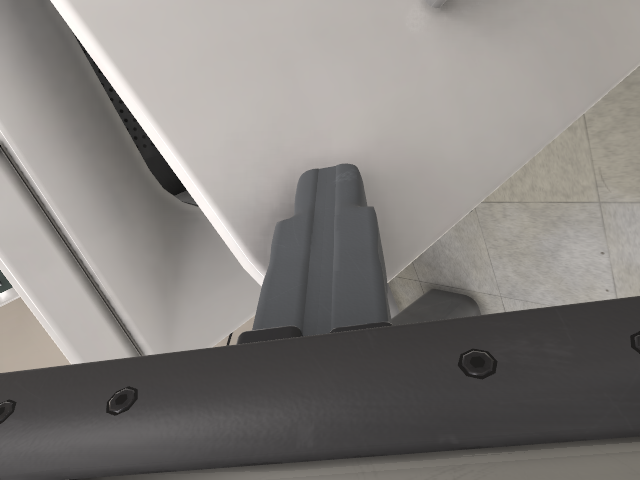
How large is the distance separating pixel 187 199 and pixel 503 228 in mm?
787

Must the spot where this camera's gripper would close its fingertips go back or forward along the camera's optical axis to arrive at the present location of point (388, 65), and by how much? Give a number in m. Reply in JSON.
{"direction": "forward", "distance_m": 0.043}

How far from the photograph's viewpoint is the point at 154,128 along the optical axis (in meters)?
0.15

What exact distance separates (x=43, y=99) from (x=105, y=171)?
6.3cm

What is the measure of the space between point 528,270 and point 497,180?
1077 millimetres

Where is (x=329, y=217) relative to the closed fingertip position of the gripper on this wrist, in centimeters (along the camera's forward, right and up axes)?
(-3.2, -0.2, -1.0)

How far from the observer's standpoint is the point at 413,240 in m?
0.17

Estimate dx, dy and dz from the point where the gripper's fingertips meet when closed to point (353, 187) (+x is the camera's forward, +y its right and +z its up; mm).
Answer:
(-21, 5, -1)

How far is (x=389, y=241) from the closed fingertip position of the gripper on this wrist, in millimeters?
31

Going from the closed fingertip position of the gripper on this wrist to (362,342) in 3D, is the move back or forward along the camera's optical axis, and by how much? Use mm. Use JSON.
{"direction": "back", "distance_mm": 87}

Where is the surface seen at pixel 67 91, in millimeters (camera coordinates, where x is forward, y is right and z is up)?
(330, -185, 109)

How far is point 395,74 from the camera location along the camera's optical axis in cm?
19.5

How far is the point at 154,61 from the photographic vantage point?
15.3cm

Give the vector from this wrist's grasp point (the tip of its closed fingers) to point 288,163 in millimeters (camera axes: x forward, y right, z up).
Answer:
(9, -16, 11)

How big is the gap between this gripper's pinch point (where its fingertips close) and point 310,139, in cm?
2.8

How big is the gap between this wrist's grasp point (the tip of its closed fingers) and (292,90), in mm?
48

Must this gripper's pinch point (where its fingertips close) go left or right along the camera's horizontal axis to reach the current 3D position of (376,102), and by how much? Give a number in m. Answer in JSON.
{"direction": "right", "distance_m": 0.019}

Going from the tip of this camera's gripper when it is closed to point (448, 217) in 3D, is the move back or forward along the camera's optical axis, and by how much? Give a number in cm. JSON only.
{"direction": "forward", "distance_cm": 3.1}

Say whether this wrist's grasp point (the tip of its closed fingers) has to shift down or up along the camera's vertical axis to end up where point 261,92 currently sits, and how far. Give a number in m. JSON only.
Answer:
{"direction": "up", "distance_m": 0.038}

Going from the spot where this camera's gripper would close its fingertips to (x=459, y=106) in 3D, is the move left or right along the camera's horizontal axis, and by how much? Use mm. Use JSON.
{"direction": "right", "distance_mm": 59}
